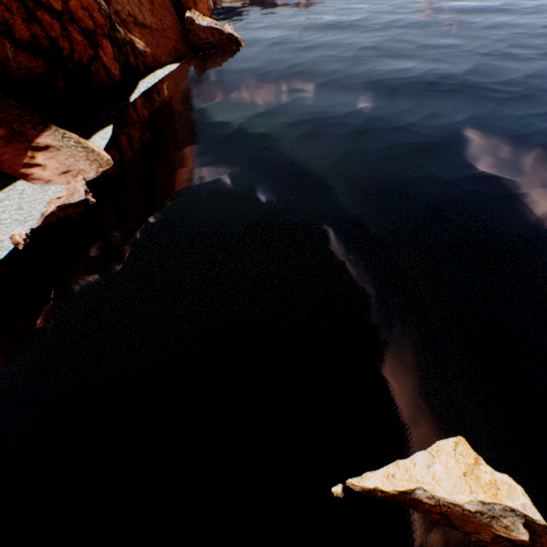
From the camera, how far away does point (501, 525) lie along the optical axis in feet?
16.2

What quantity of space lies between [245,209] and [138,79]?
18.7m

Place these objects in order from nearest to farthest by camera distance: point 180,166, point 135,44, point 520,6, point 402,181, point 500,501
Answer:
point 500,501, point 402,181, point 180,166, point 135,44, point 520,6

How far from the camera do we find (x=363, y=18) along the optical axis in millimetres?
33594

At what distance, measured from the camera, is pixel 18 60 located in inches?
618

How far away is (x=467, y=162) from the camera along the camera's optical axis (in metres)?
13.3

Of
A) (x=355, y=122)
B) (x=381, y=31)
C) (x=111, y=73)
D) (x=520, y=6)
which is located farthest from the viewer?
(x=520, y=6)

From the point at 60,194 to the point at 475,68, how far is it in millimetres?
29700

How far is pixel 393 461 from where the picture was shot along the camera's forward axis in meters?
6.07

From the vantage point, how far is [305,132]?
15.8 m

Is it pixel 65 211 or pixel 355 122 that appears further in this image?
pixel 355 122

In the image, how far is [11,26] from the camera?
49.3 feet

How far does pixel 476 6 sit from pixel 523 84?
28.3 metres

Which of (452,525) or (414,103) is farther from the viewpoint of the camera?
(414,103)

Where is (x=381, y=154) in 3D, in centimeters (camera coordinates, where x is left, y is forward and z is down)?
(-557, 1408, -614)

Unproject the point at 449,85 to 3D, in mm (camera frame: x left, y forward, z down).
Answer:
(-12483, 19438, -13394)

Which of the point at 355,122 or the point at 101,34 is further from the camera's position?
the point at 101,34

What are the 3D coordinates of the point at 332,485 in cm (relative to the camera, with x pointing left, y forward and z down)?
(-127, 585, 454)

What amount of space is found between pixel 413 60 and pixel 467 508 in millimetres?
29945

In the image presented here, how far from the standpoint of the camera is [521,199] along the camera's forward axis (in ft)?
37.7

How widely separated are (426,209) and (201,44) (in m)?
27.9

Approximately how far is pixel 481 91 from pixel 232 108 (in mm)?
16885

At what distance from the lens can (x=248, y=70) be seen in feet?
75.4
